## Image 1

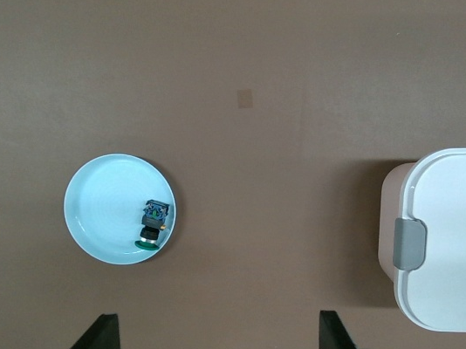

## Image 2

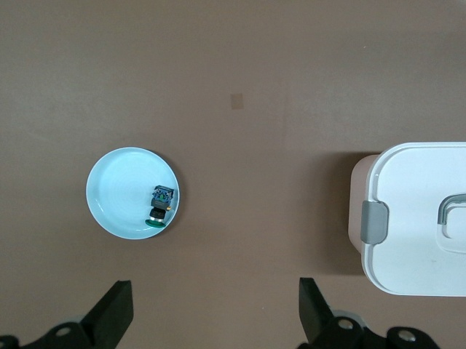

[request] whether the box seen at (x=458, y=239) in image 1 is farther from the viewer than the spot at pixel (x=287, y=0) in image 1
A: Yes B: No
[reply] B
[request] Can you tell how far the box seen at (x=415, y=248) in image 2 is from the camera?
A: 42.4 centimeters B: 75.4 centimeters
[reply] A
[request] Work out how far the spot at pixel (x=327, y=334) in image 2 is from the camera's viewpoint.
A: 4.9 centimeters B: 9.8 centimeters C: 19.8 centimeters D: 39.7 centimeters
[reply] B
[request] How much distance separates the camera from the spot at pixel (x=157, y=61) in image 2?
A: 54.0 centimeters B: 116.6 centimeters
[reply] A
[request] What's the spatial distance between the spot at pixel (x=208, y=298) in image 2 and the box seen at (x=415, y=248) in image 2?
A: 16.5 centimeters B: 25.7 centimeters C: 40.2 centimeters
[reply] C
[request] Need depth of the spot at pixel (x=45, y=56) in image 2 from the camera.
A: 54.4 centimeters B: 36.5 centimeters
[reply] A
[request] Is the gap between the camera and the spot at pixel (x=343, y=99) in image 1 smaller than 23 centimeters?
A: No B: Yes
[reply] A
